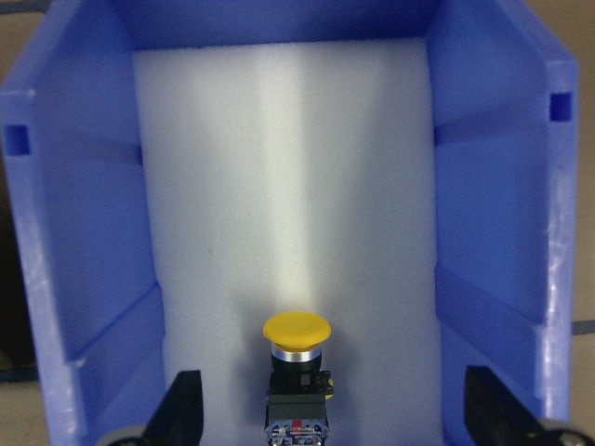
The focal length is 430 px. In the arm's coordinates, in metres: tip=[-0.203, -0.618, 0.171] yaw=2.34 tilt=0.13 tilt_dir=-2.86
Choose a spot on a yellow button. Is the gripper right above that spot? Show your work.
Yellow button: at (298, 332)
Spot straight below the gripper: (311, 324)
Offset right in the picture ≈ -0.008 m
Offset up in the picture ≈ -0.004 m
Picture right, in the arm's axes = (cos(yaw), sin(yaw)) = (cos(2.34), sin(2.34)) = (-0.696, 0.718)
Picture up, in the arm's axes = (-sin(yaw), cos(yaw)) = (-0.718, -0.696)
Move = offset right * picture right + offset up * picture up = -0.008 * (-0.696, 0.718) + (-0.004) * (-0.718, -0.696) = (0.008, -0.003) m
New position = tip + move = (-0.203, -0.618) + (0.008, -0.003) = (-0.195, -0.621) m
Distance to move = sqrt(0.008^2 + (-0.003)^2) = 0.009 m
Lined up (within 0.02 m)? 0.009 < 0.02, so yes
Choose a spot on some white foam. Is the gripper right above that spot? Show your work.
White foam: at (288, 153)
Spot straight below the gripper: (311, 324)
Offset right in the picture ≈ -0.011 m
Offset up in the picture ≈ 0.100 m
Picture right, in the arm's axes = (cos(yaw), sin(yaw)) = (cos(2.34), sin(2.34)) = (-0.696, 0.718)
Picture up, in the arm's axes = (-sin(yaw), cos(yaw)) = (-0.718, -0.696)
Move = offset right * picture right + offset up * picture up = -0.011 * (-0.696, 0.718) + 0.100 * (-0.718, -0.696) = (-0.064, -0.077) m
New position = tip + move = (-0.203, -0.618) + (-0.064, -0.077) = (-0.267, -0.695) m
Distance to move = sqrt((-0.064)^2 + (-0.077)^2) = 0.100 m
Lined up (within 0.02 m)? 0.100 >= 0.02, so no
